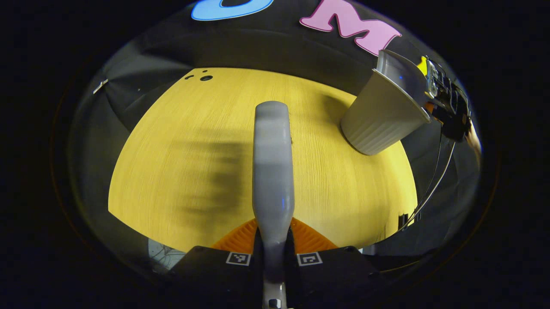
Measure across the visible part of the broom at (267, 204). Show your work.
Real size ≈ 3.2 cm
Endpoints: (252, 204), (294, 204)
Size in the image = 294 - 252 = 42 px
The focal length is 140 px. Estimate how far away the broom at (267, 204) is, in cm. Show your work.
Depth = focal length × real size / size in the image = 140 × 3.2 / 42 = 10.7 cm
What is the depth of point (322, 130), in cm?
37.9
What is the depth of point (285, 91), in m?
0.44
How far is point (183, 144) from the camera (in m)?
0.27
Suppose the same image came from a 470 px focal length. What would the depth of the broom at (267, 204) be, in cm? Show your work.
Depth = focal length × real size / size in the image = 470 × 3.2 / 42 = 35.8 cm
